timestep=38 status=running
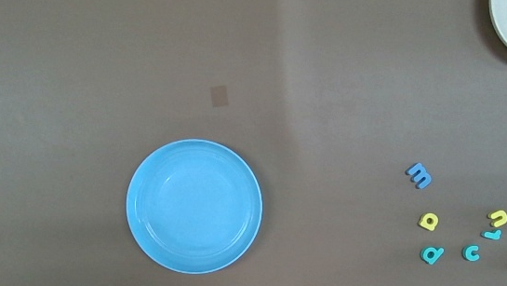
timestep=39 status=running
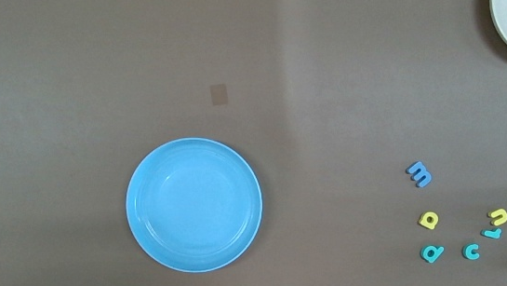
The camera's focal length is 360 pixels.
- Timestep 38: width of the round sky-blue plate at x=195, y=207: 0.20 m.
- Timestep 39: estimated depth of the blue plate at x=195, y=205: 0.54 m.
